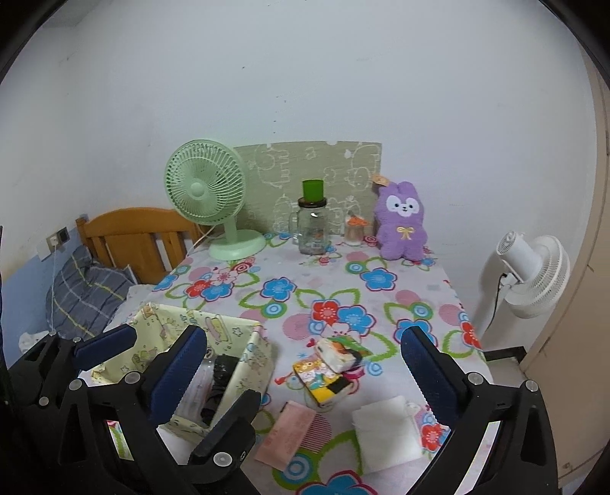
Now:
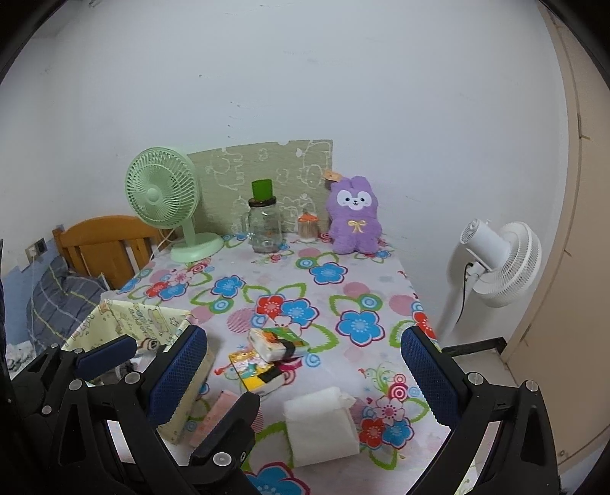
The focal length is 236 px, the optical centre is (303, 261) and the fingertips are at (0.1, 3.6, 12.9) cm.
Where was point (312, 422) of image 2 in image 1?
[379, 430]
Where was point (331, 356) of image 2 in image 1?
[392, 365]
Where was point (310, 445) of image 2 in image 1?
[377, 452]
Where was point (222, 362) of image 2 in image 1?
[283, 371]
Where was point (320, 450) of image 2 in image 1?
[386, 456]
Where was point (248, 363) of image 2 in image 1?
[315, 373]
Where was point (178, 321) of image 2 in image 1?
[243, 332]
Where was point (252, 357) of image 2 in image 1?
[318, 367]
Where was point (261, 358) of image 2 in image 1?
[328, 368]
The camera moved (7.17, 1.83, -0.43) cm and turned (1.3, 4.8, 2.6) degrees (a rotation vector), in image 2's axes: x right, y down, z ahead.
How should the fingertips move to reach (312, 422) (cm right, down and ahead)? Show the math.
Same point in image 1: (379, 430)
Lens distortion: too large to triangulate
Depth by eye ≈ 21.2 cm
Right of the camera ≈ 1.0 cm
Down from the camera ≈ 17.6 cm
Offset = (right, down, depth) - fingertips = (1.0, 17.6, 21.2) - (0.1, 3.6, 12.9) = (0.9, 14.0, 8.3) cm
Between the fingers? no
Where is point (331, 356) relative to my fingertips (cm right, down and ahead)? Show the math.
Same point in image 1: (392, 365)
Lens distortion: too large to triangulate
Depth by eye ≈ 32.0 cm
Right of the camera ≈ 4.1 cm
Down from the camera ≈ 13.9 cm
Offset = (right, down, depth) - fingertips = (4.1, 13.9, 32.0) - (0.1, 3.6, 12.9) = (4.0, 10.3, 19.1) cm
Between the fingers? no
